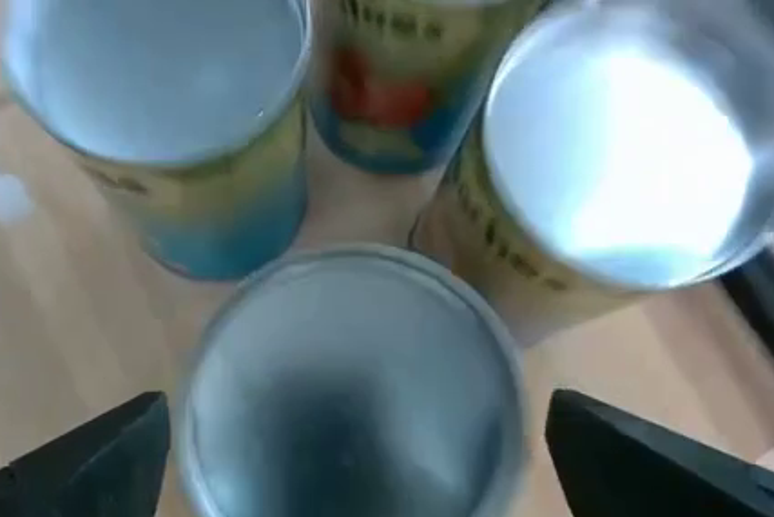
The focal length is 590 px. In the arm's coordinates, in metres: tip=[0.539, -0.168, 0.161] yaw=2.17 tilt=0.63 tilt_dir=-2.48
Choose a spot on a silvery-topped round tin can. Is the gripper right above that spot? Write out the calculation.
Silvery-topped round tin can: pixel (348, 427)
Going straight down, the gripper lands at: (377, 429)
Gap right in the picture ≈ -0.006 m
Gap up in the picture ≈ 0.000 m
Picture right, in the arm's axes = (cos(yaw), sin(yaw)) = (cos(2.17), sin(2.17)) = (-0.564, 0.826)
Picture up, in the arm's axes = (-sin(yaw), cos(yaw)) = (-0.826, -0.564)
Move = gap right · picture right + gap up · picture up = -0.006 · (-0.564, 0.826) + 0.000 · (-0.826, -0.564) = (0.003, -0.005) m
Goal = tip + move = (0.539, -0.168) + (0.003, -0.005) = (0.542, -0.173) m
Length of the move = √(0.003² + (-0.005)²) = 0.006 m
Lined up (within 0.02 m)? 0.006 < 0.02, so yes
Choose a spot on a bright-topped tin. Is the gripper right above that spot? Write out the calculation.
Bright-topped tin: pixel (619, 155)
Going straight down, the gripper lands at: (377, 429)
Gap right in the picture ≈ 0.051 m
Gap up in the picture ≈ 0.056 m
Picture right, in the arm's axes = (cos(yaw), sin(yaw)) = (cos(2.17), sin(2.17)) = (-0.564, 0.826)
Picture up, in the arm's axes = (-sin(yaw), cos(yaw)) = (-0.826, -0.564)
Move = gap right · picture right + gap up · picture up = 0.051 · (-0.564, 0.826) + 0.056 · (-0.826, -0.564) = (-0.075, 0.011) m
Goal = tip + move = (0.539, -0.168) + (-0.075, 0.011) = (0.464, -0.157) m
Length of the move = √((-0.075)² + 0.011²) = 0.076 m
Lined up (within 0.02 m)? 0.076 ≥ 0.02, so no
